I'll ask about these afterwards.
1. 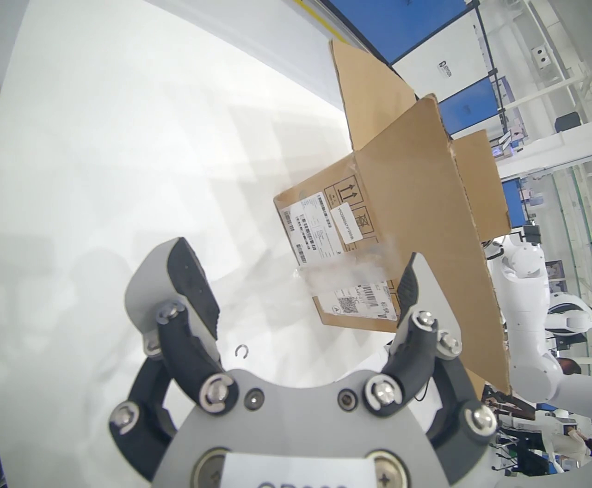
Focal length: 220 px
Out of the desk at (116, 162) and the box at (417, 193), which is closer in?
the box
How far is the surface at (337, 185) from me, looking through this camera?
27.9 cm
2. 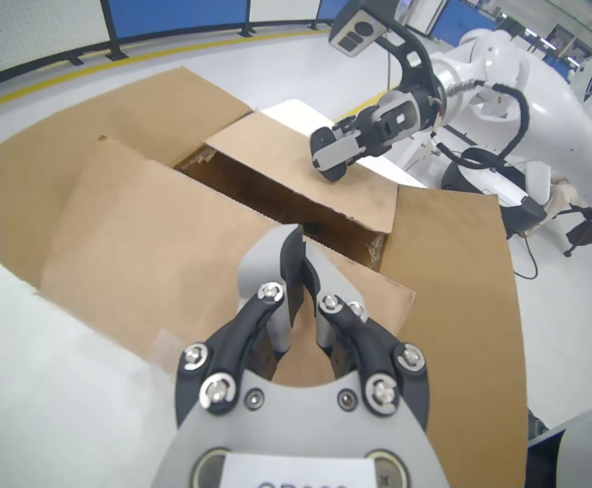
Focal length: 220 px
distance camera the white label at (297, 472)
4.6 cm
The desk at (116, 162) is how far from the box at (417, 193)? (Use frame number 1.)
30.5 cm
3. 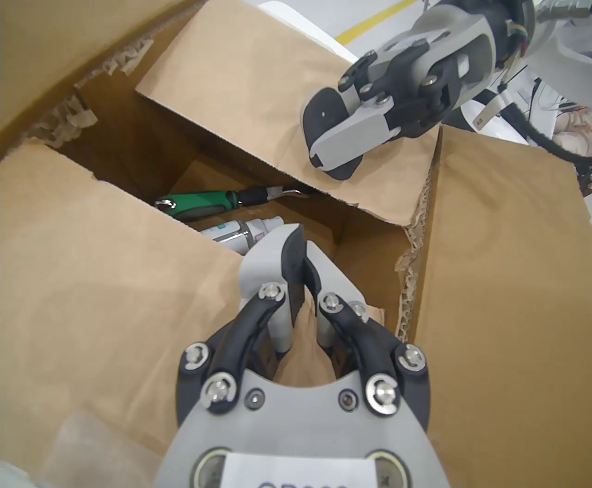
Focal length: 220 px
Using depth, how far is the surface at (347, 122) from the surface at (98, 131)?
17.4 cm
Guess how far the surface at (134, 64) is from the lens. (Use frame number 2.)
165.0 cm
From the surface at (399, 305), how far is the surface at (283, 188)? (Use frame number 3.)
20.2 cm
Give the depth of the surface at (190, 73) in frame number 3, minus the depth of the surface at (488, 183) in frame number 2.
-122.6 cm
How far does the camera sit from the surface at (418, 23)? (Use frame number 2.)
402.5 cm
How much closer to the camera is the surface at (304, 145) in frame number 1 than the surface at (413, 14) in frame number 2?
350.2 cm
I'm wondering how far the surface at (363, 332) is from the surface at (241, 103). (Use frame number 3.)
17.4 cm
